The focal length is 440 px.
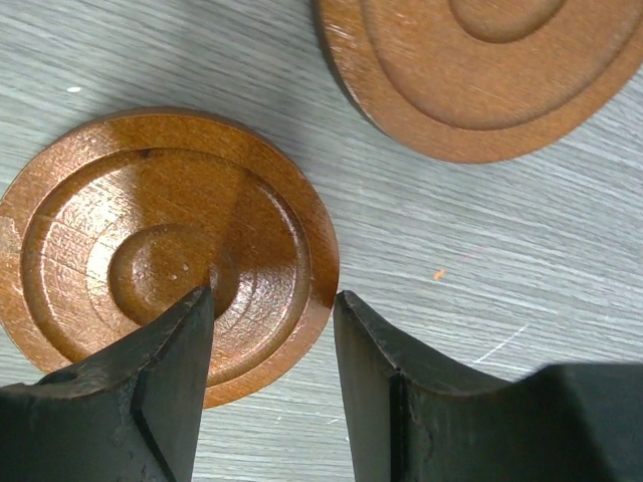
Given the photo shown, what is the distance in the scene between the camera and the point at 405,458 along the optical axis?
0.067m

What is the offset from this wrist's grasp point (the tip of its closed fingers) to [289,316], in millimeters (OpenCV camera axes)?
(6, 7, 4)

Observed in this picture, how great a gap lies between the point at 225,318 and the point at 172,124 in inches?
2.65

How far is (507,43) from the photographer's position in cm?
13.3

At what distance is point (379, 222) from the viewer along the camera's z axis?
0.156 metres

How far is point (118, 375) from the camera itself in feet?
0.238

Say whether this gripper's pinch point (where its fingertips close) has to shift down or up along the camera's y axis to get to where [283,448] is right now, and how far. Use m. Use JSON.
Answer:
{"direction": "down", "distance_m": 0.075}

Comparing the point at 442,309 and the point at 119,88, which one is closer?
the point at 119,88

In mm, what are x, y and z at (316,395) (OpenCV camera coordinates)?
(-2, 66, 185)

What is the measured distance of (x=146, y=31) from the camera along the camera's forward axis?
0.112 metres

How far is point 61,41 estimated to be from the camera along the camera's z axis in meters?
0.108

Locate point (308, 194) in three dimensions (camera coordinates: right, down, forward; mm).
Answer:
(-4, -14, 136)

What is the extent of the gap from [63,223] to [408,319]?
0.130 meters

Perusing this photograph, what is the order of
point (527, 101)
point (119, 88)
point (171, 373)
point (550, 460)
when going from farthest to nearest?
1. point (527, 101)
2. point (119, 88)
3. point (171, 373)
4. point (550, 460)

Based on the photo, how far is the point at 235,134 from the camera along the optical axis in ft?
0.401

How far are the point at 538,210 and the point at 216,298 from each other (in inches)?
4.86

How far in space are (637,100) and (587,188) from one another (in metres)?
0.032

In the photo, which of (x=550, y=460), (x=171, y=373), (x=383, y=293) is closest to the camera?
(x=550, y=460)

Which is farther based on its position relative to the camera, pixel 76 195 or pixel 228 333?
pixel 228 333

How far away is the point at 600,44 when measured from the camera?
0.139 m

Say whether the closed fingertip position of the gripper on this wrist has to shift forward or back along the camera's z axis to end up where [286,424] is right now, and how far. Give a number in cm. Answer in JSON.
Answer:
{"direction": "forward", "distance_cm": 4.1}

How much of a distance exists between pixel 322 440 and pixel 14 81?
7.16 inches

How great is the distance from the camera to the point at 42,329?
12.9 cm

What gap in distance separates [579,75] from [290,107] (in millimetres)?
90

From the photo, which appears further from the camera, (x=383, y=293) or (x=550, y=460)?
(x=383, y=293)

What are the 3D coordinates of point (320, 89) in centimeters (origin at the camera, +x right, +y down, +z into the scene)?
(0.0, -4.5, 13.1)

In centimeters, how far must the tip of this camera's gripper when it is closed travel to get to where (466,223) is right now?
7.7
